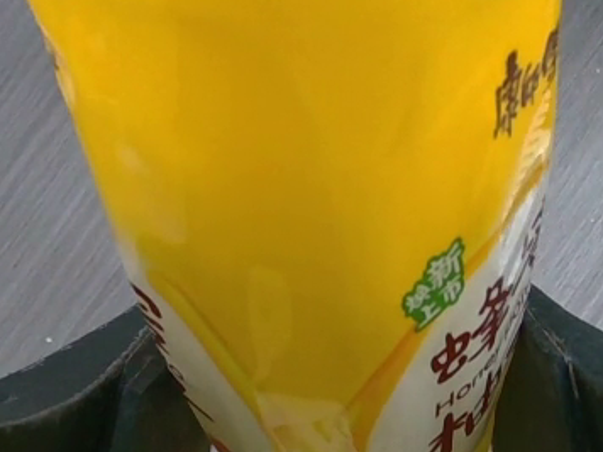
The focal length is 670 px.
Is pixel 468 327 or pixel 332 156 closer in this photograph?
pixel 332 156

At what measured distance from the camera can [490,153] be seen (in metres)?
0.064

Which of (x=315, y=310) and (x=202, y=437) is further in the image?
(x=202, y=437)

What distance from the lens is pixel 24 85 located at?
1.506ft

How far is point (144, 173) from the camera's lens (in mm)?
63

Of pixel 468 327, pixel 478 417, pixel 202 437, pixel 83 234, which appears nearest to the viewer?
pixel 468 327

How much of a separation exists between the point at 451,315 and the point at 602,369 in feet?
0.077

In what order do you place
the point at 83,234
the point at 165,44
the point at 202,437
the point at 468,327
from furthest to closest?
the point at 83,234 > the point at 202,437 > the point at 468,327 > the point at 165,44

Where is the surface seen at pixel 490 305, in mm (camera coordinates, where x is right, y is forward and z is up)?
(23, 80, -10)

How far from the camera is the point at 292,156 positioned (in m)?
0.059

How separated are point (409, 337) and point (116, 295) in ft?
1.259

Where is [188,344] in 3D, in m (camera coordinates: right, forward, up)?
(-0.013, 0.081, -0.014)

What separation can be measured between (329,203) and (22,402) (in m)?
0.042

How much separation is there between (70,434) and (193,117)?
0.036m

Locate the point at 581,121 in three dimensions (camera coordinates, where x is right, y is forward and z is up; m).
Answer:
(0.170, 0.387, 0.064)

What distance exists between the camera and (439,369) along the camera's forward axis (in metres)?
0.081

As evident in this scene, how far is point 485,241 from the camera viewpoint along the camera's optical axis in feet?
0.233

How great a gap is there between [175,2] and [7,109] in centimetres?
45.2

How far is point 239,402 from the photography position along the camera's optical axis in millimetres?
85

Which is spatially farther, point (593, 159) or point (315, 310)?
point (593, 159)

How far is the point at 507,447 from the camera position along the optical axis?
0.371ft

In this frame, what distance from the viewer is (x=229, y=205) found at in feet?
0.206
